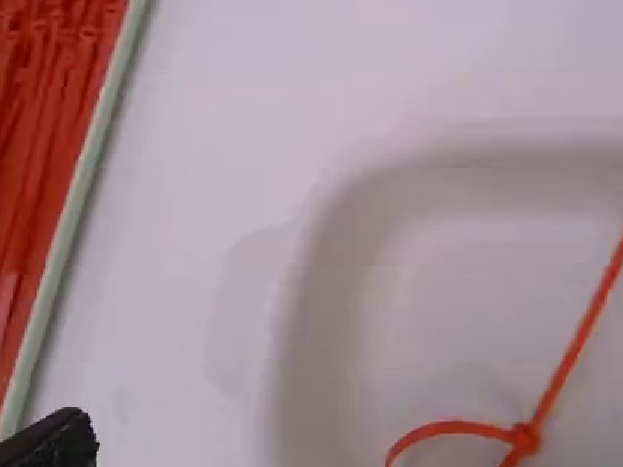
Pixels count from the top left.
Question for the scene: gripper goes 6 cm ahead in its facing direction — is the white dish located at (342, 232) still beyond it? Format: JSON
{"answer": true}
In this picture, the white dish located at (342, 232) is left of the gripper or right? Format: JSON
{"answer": "left"}
